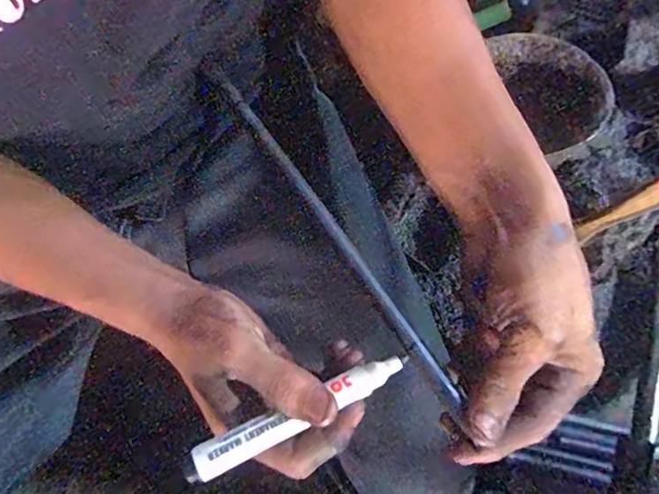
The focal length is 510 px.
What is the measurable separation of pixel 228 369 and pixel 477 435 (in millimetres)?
128

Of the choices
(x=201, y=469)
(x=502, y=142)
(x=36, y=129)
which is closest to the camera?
(x=201, y=469)

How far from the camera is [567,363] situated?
0.889 ft

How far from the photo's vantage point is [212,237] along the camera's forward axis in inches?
15.81

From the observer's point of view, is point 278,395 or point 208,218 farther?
point 208,218

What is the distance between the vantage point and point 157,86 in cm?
35.5

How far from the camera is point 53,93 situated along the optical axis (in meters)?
0.33

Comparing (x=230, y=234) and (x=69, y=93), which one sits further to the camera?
(x=230, y=234)

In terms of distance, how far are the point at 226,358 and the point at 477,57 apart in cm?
22.8

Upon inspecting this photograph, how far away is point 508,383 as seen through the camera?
254mm

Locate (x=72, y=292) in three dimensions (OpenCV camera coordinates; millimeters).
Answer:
(-159, 28, 302)

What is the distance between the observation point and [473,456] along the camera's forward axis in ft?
0.86

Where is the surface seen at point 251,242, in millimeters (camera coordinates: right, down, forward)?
(-64, -4, 407)

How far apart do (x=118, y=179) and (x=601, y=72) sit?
0.39m

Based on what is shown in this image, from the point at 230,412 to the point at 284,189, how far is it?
18.7 centimetres

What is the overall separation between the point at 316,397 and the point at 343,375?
0.02 metres

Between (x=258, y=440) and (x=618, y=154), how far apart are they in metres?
0.35

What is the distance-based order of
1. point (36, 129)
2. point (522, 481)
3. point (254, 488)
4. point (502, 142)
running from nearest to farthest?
point (502, 142) < point (36, 129) < point (522, 481) < point (254, 488)

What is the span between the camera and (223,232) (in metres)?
0.40

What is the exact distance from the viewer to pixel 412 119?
1.060 ft

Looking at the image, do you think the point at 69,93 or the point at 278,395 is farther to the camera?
the point at 69,93

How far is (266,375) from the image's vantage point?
0.26 meters

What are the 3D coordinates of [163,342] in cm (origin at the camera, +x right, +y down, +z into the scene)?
(-9.9, 5.7, 29.4)
